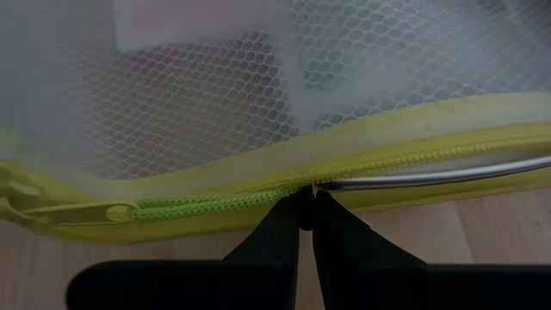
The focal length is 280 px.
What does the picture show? A black gripper is at the yellow zipper of a see-through mesh pouch on a wooden surface.
From the camera, how far is point [459, 58]? 10.7 cm
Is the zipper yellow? Yes, it's yellow.
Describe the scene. A translucent mesh pouch with yellow trim and a zipper lies on a light wooden surface. A green braided cord is at the zipper pull on the left, and a thin shiny metal object lies along the zipper on the right. Dark gripper fingers meet at the zipper near the middle.
camera-to-point [127, 110] minus camera-to-thin metal bar at [430, 176]? 3.8 cm
For the log: distance between the thin metal bar at [430, 176] and point [430, 260]? 5.5 cm
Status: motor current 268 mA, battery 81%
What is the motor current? The motor current is 268 mA.
